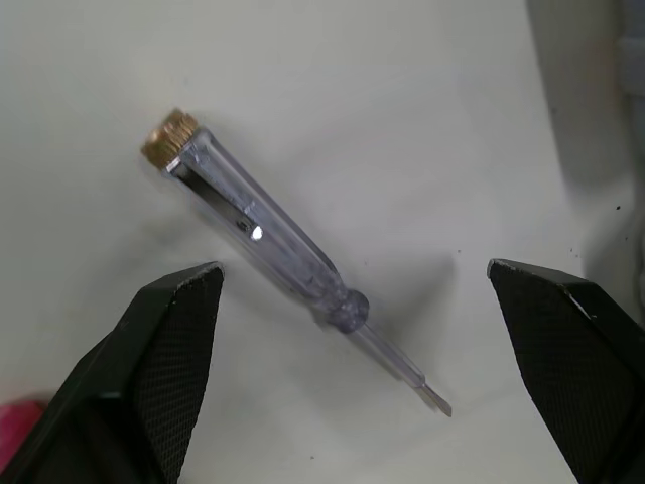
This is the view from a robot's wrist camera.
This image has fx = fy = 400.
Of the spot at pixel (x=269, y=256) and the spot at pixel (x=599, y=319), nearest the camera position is the spot at pixel (x=599, y=319).
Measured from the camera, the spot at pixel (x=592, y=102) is ninety-five millimetres away.
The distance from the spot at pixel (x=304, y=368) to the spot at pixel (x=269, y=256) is forty-one millimetres.
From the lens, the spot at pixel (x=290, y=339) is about one hundred thirteen millimetres away.
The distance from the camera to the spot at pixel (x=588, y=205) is one hundred nine millimetres.
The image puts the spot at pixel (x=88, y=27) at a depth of seventy-five millimetres.
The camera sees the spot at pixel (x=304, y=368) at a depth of one hundred seventeen millimetres.
